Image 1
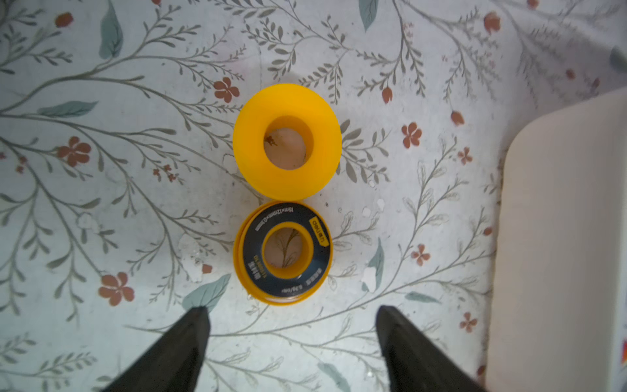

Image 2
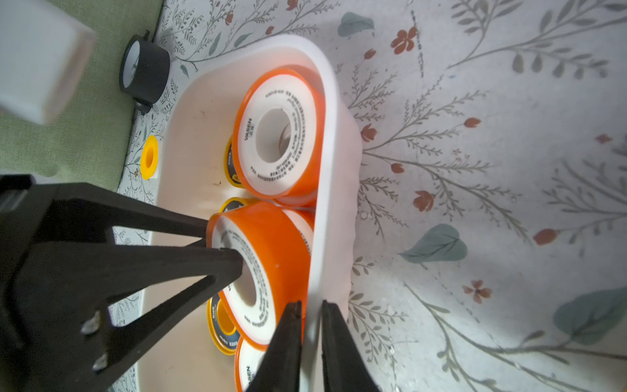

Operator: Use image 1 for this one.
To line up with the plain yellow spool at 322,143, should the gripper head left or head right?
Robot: Right
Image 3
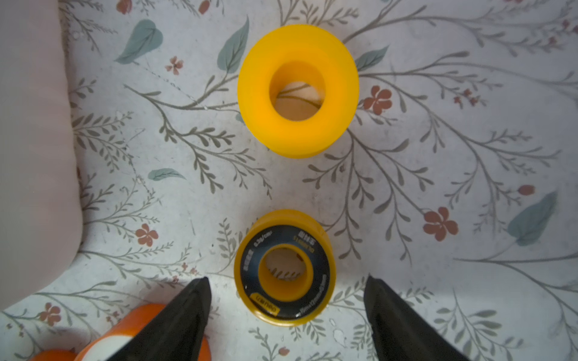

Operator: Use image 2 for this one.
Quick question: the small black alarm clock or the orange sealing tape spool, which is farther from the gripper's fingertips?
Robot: The small black alarm clock
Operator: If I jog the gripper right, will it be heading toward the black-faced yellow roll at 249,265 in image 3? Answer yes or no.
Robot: No
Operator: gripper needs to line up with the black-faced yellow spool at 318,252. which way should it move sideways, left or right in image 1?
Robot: Right
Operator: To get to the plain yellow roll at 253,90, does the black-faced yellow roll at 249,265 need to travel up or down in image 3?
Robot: Up
